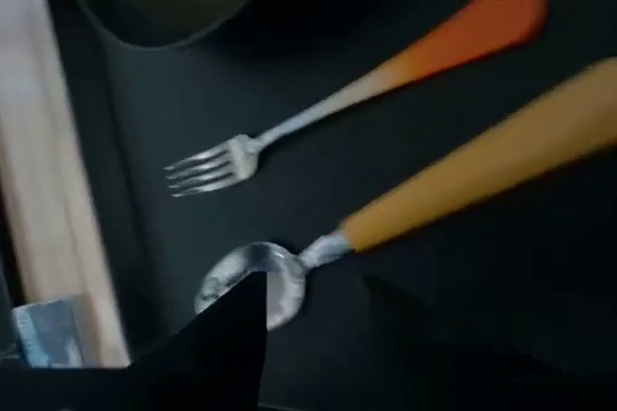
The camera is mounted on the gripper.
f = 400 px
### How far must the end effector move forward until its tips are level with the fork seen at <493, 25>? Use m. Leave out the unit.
0.053

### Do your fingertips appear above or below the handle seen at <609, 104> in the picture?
below

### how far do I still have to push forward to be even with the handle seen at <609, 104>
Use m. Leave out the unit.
0.025

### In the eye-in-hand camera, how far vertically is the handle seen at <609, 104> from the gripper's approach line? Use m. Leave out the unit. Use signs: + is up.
0.049

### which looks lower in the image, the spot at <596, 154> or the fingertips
the fingertips

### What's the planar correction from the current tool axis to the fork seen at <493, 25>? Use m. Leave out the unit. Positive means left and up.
[-0.063, 0.074]

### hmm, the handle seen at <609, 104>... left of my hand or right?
right

